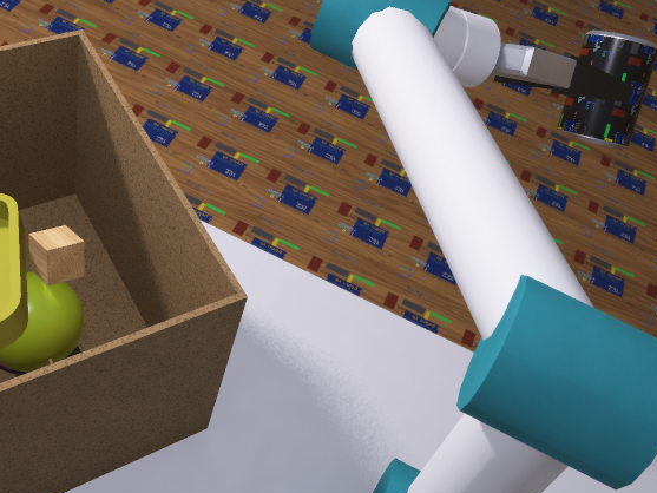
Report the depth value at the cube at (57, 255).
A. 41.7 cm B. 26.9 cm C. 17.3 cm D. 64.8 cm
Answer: D. 64.8 cm
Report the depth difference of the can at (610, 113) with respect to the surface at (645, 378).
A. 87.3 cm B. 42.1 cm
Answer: B. 42.1 cm
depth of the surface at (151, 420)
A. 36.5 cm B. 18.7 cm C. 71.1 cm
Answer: C. 71.1 cm
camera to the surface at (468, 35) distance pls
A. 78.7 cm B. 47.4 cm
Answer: A. 78.7 cm
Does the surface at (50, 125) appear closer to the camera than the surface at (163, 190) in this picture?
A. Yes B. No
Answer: B. No
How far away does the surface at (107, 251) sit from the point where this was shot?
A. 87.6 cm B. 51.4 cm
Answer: A. 87.6 cm
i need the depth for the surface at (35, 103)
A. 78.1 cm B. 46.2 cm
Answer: A. 78.1 cm
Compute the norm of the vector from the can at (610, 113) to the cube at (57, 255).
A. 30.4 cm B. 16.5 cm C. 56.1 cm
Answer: C. 56.1 cm
